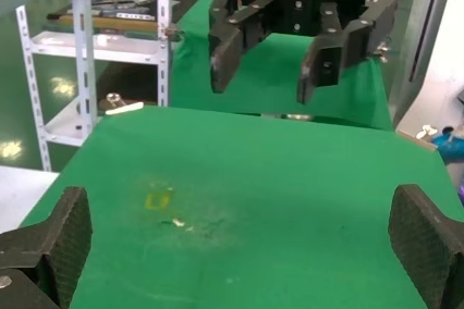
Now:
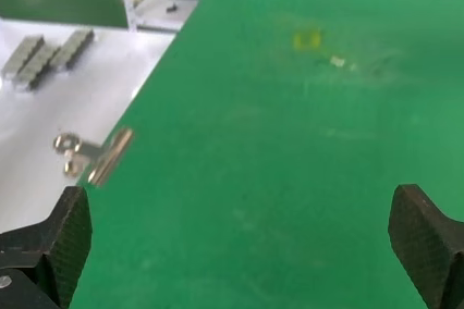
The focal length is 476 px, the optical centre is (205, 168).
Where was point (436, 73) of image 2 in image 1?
[256, 235]
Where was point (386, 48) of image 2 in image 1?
[221, 209]
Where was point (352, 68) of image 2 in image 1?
[189, 229]
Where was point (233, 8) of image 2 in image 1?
[100, 165]
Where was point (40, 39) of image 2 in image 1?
out of view
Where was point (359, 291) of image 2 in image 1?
out of view
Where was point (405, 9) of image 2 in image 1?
[245, 170]
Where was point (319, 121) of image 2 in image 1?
[150, 284]
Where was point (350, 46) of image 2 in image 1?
[192, 207]
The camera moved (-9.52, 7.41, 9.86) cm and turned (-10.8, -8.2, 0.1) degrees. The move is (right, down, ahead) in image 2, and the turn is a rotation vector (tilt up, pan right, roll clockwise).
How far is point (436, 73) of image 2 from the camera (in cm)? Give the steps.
Same point in image 1: (256, 235)
Lens distortion: small
Corrected for the turn = (256, 235) rotated by (10.8, 8.2, -0.1) degrees = (326, 145)
Shift in x = 326 - 436 = -110 px
Pixels from centre = 326 - 205 = 121 px
Depth = (focal length * move right - pixels from centre * move ahead) / shift = (476 * (-9.52) - 121 * 9.86) / (-110) = (-4531.52 - 1193.06) / (-110) = -5724.58 / (-110) = 52.0 cm
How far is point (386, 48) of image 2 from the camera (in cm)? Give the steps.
Same point in image 1: (221, 209)
Lens distortion: small
Corrected for the turn = (221, 209) rotated by (10.8, 8.2, -0.1) degrees = (290, 119)
Shift in x = 290 - 386 = -96 px
Pixels from centre = 290 - 205 = 85 px
Depth = (focal length * move right - pixels from centre * move ahead) / shift = (476 * (-9.52) - 85 * 9.86) / (-96) = (-4531.52 - 838.1) / (-96) = -5369.62 / (-96) = 55.9 cm
